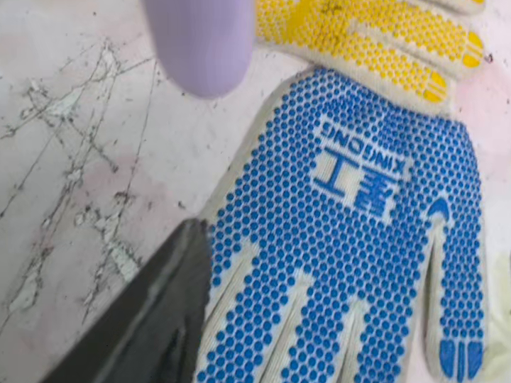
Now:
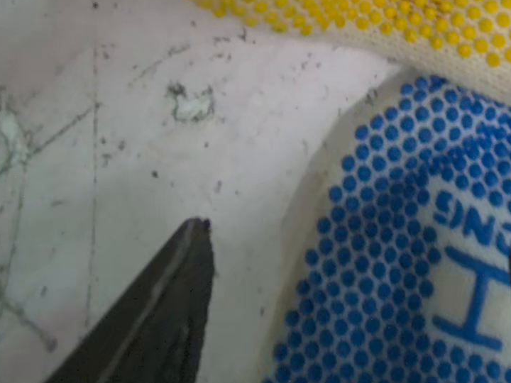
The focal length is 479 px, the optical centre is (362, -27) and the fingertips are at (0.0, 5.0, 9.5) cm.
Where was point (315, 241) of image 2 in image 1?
[262, 136]
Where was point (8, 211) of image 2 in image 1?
[102, 99]
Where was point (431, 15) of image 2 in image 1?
[332, 42]
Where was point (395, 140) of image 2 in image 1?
[307, 95]
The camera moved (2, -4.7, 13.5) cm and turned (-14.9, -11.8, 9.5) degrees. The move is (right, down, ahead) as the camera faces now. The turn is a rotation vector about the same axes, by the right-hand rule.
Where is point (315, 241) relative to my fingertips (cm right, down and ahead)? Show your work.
Same point in image 1: (262, 136)
Lens distortion: small
Corrected for the turn = (262, 136) rotated by (14.9, 11.8, -9.5) degrees = (381, 9)
Shift in y = 9 - 241 = -232 px
Pixels from centre = 9 - (-27) = 36 px
Depth = (focal length * move down - pixels from centre * move ahead) / shift = (479 * (-4.7) - 36 * 13.5) / (-232) = (-2251.3 - 486) / (-232) = -2737.3 / (-232) = 11.8 cm
Right of the camera ≈ -1.1 cm
Down from the camera ≈ 6.2 cm
Offset = (right, down, depth) - fingertips = (-1.1, 6.2, 11.8) - (0.0, 5.0, 9.5) = (-1.1, 1.2, 2.3) cm
Would closing now pinch that exact spot? no
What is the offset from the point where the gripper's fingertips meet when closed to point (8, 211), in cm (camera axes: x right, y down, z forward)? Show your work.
Same point in image 1: (102, 99)
Lens distortion: small
Corrected for the turn = (102, 99) rotated by (14.9, 11.8, -9.5) degrees = (237, -4)
Shift in x = 237 - 8 = 229 px
Pixels from centre = 237 - 362 = -125 px
Depth = (focal length * move right - pixels from centre * move ahead) / shift = (479 * 2 - (-125) * 13.5) / 229 = (958 - (-1687.5)) / 229 = 2645.5 / 229 = 11.6 cm
Right of the camera ≈ -8.6 cm
Down from the camera ≈ 5.4 cm
Offset = (right, down, depth) - fingertips = (-8.6, 5.4, 11.6) - (0.0, 5.0, 9.5) = (-8.6, 0.4, 2.1) cm
Would closing now pinch that exact spot? no
